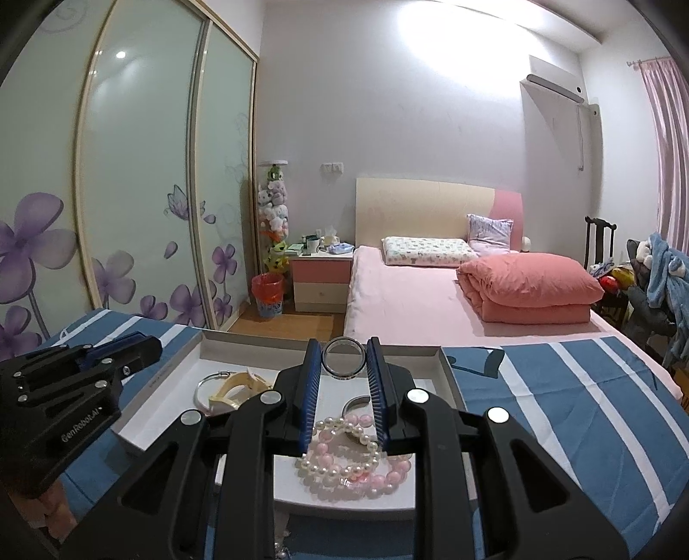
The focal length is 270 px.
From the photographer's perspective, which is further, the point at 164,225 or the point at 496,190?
the point at 496,190

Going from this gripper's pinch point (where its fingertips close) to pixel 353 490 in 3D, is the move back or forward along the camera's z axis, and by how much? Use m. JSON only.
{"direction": "forward", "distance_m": 0.025}

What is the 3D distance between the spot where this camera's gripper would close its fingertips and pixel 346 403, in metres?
0.143

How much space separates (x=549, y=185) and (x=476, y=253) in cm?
117.8

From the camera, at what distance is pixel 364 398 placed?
0.254m

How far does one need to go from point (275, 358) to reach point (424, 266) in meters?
1.479

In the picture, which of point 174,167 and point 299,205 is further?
point 299,205

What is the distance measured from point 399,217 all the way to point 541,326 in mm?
1329

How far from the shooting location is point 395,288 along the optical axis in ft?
4.380

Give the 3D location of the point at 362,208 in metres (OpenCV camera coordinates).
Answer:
(0.138, -0.545, 1.990)

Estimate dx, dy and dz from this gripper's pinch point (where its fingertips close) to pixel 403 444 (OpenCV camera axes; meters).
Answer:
(0.016, 0.010, -0.066)

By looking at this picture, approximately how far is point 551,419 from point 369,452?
20.7 cm

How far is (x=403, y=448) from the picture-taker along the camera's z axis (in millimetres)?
63

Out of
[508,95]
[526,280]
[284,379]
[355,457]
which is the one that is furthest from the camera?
[508,95]

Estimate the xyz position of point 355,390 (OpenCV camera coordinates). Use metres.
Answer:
(0.012, 0.122, 0.277)

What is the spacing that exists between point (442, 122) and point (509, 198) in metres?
0.832

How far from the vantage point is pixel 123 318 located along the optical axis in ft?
1.307

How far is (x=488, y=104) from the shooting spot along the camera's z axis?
5.365ft

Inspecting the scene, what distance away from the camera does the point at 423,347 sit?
0.304 m

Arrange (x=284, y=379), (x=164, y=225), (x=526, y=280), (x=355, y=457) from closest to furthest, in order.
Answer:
(x=284, y=379) → (x=355, y=457) → (x=526, y=280) → (x=164, y=225)

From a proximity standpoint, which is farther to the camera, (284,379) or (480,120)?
(480,120)

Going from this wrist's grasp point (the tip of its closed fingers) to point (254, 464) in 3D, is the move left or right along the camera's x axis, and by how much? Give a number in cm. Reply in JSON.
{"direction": "left", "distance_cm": 2.2}

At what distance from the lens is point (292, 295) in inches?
82.61

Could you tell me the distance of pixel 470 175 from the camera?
1.865m

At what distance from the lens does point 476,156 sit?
1805 millimetres

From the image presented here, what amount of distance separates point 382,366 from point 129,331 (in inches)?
19.02

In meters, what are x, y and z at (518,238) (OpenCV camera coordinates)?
(1.468, -0.349, 1.875)
